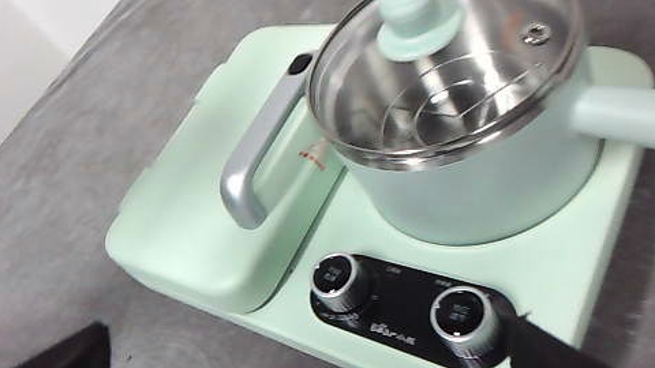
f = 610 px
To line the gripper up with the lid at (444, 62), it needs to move 0.074 m to the right.
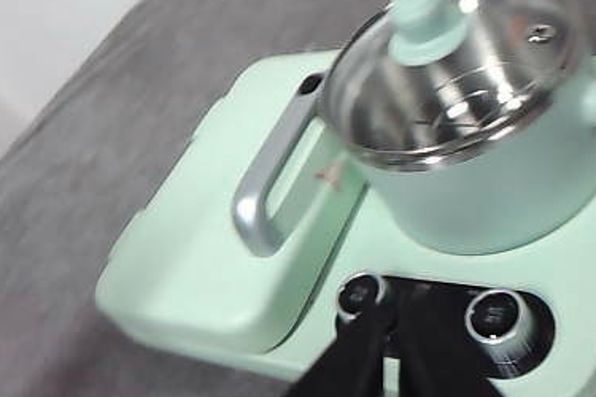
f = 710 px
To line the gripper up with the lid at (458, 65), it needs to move 0.039 m to the right.
